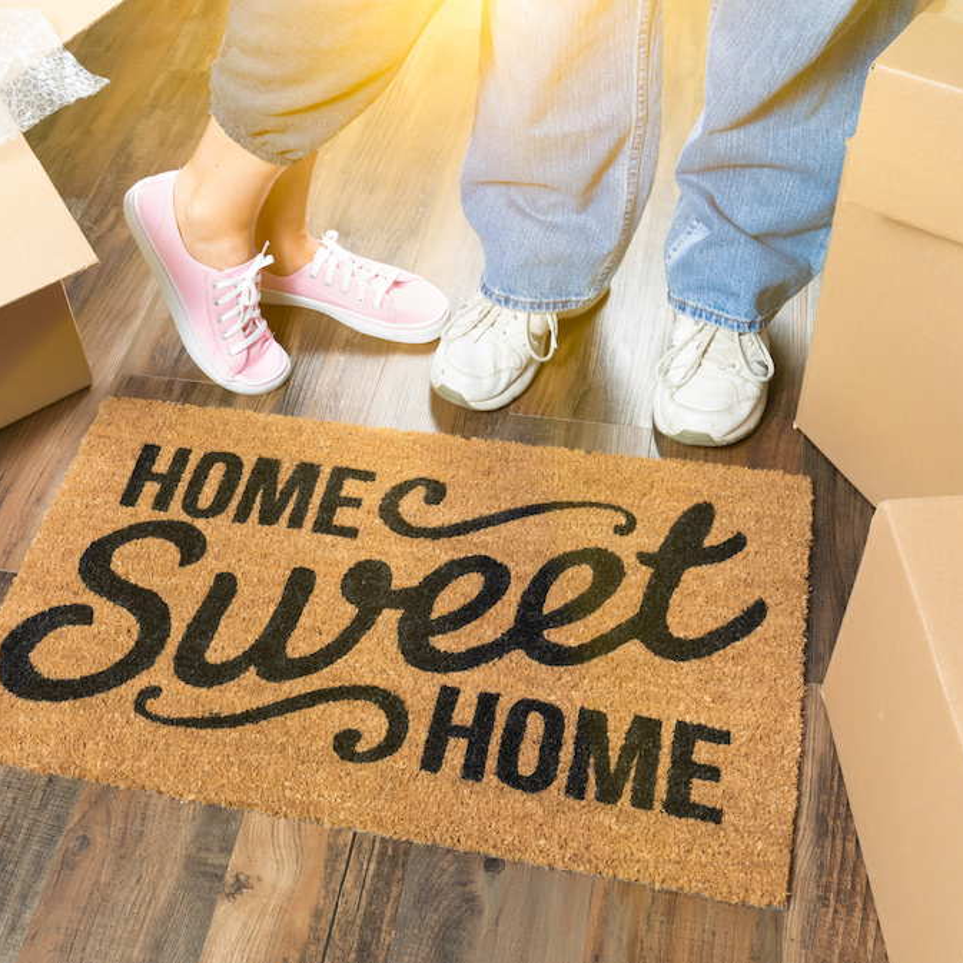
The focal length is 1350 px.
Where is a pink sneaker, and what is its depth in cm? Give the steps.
Position in the image: (205, 298)
Opposite edges: (133, 185), (269, 391)
Apparent span = √((269 - 133)² + (391 - 185)²) = 247 px
Actual span ≈ 24.9 cm
Depth = focal length · actual span / apparent span = 1350 · 24.9 / 247 = 136.1 cm
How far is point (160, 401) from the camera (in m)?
1.375
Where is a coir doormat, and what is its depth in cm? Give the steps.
Position in the image: (418, 640)
Opposite edges: (13, 588), (800, 690)
Apparent span = √((800 - 13)² + (690 - 588)²) = 794 px
Actual span ≈ 69.2 cm
Depth = focal length · actual span / apparent span = 1350 · 69.2 / 794 = 117.7 cm
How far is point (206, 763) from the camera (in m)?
1.116
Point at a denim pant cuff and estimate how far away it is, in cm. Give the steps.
Position in the image: (537, 302)
Opposite edges: (480, 292), (594, 302)
Apparent span = √((594 - 480)² + (302 - 292)²) = 114 px
Actual span ≈ 11.3 cm
Depth = focal length · actual span / apparent span = 1350 · 11.3 / 114 = 133.8 cm
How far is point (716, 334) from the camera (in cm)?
130.2
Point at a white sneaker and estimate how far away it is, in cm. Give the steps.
Position in the image: (491, 354)
Opposite edges: (434, 388), (557, 315)
Apparent span = √((557 - 434)² + (388 - 315)²) = 143 px
Actual span ≈ 14.2 cm
Depth = focal length · actual span / apparent span = 1350 · 14.2 / 143 = 134.1 cm
